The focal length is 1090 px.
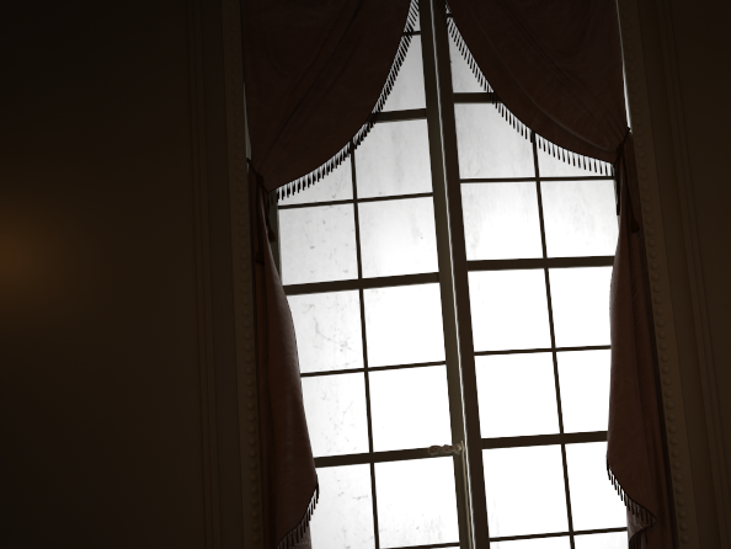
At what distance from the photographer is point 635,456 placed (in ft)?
10.8

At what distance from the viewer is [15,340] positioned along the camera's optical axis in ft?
11.6

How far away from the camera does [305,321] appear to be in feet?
12.9

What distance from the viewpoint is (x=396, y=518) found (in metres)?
3.68

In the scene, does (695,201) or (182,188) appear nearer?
(695,201)

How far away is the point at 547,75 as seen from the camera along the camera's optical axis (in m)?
3.81

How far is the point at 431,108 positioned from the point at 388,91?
0.22 m

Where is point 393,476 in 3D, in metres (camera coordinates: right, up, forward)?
(0.09, -0.69, 3.72)

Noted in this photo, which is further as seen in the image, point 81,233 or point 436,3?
point 436,3

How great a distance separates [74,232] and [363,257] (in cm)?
96

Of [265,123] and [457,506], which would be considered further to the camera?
[265,123]

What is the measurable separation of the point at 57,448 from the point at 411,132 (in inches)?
64.7

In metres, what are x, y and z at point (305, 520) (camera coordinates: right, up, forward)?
(-0.19, -0.78, 3.46)

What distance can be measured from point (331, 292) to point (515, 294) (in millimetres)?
656

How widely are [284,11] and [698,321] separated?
5.84 ft

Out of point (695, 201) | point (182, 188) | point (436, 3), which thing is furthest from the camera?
point (436, 3)

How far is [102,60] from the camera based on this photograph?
3869mm

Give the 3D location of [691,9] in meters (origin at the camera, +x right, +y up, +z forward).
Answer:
(1.10, 0.90, 3.70)

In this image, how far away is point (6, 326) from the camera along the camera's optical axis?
3.54 metres

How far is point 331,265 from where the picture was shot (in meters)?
3.97

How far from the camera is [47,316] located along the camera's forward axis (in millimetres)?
3578

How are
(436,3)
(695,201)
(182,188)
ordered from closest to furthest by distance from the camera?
(695,201) < (182,188) < (436,3)

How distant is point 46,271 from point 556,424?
1711 millimetres
